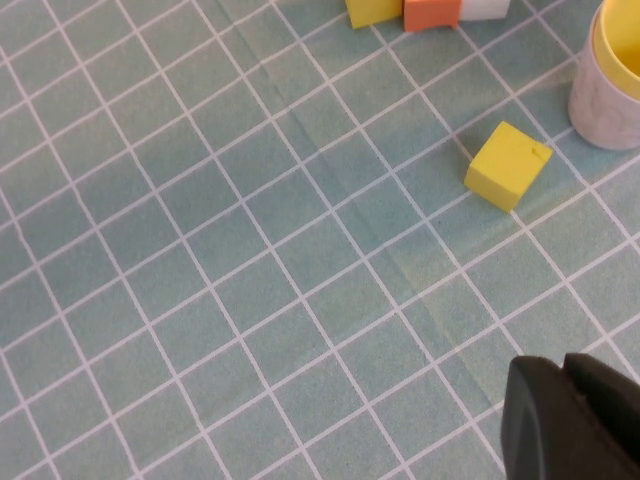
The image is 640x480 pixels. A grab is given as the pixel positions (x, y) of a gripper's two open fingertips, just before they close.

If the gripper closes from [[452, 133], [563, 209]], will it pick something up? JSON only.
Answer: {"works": true}

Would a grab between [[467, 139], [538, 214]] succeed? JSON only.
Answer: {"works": true}

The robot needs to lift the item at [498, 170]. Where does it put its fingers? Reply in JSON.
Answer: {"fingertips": [[464, 150], [543, 199]]}

